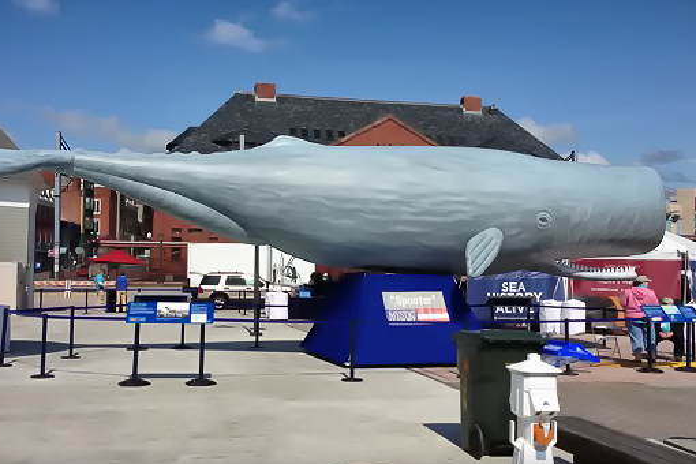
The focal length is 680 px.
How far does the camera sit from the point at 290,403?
869cm

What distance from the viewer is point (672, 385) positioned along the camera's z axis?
35.4 ft

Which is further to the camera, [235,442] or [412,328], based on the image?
[412,328]

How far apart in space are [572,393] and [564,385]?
739 mm

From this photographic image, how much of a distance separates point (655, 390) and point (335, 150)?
244 inches

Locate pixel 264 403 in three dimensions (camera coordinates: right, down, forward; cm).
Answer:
(-108, 219, 866)

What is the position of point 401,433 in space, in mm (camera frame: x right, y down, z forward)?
(574, 2148, 7245)

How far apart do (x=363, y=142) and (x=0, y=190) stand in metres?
26.6

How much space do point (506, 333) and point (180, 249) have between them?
5025cm

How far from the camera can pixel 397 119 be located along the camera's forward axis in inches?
1817

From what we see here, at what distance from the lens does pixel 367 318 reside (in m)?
11.8

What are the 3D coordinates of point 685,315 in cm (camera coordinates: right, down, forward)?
(623, 155, 1273)

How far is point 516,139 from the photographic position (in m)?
51.1

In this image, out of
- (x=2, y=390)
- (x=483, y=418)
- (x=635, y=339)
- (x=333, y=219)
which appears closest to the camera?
(x=483, y=418)

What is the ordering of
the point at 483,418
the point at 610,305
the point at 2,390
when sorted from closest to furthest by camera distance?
the point at 483,418 < the point at 2,390 < the point at 610,305

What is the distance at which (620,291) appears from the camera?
2153cm

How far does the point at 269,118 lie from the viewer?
47.4 m

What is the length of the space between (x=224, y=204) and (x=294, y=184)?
3.79ft

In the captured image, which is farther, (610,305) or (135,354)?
(610,305)

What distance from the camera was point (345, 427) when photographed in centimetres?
744

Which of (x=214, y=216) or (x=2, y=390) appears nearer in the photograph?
(x=2, y=390)

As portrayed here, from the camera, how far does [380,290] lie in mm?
11940

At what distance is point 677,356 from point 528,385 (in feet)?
33.4
